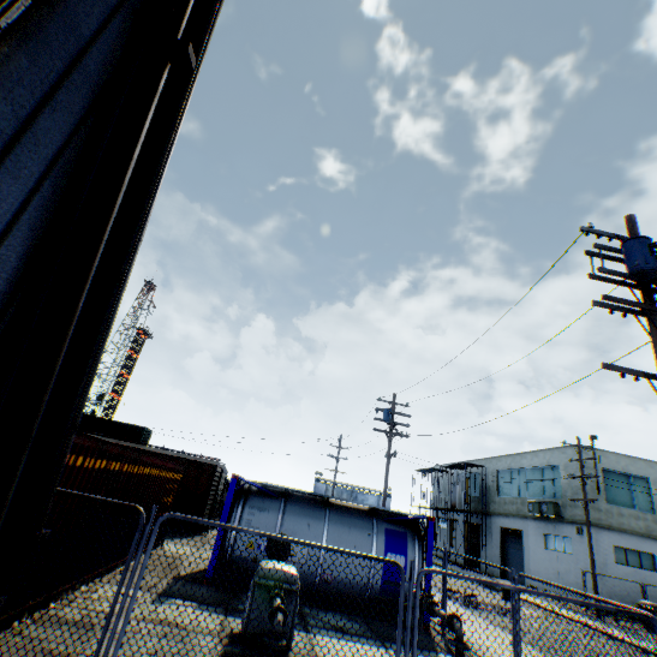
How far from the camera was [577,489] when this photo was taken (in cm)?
2857

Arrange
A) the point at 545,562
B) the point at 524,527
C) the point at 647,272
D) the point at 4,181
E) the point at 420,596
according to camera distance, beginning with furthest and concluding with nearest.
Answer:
the point at 524,527
the point at 545,562
the point at 420,596
the point at 647,272
the point at 4,181

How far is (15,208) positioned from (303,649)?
950cm

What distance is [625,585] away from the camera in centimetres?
2642

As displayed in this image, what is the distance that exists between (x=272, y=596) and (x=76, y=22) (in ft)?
29.0

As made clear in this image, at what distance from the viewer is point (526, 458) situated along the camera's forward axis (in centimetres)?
3464

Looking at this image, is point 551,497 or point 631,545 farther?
point 551,497

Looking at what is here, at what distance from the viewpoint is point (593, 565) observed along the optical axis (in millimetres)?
24430

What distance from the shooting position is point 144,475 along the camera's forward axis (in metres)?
11.5

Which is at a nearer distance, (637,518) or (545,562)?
(637,518)

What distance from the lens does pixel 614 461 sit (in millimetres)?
29329

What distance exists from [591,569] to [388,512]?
18.7m

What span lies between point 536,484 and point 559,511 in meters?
3.69

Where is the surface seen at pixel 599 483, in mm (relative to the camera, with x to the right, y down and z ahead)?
(18974, 10773, 28551)

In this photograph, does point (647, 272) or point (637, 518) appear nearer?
point (647, 272)

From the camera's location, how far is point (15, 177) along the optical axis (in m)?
2.46

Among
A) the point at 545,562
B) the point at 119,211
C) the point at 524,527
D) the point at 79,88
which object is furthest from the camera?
the point at 524,527

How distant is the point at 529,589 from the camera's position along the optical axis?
5.90m

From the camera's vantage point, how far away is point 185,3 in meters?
3.99

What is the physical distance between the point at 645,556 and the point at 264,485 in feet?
94.3

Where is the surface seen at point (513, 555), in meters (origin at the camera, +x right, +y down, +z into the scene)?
(15.63, 19.22, 34.68)

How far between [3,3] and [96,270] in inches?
78.3

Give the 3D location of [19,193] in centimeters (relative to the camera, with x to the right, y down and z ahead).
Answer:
(-216, -94, 254)
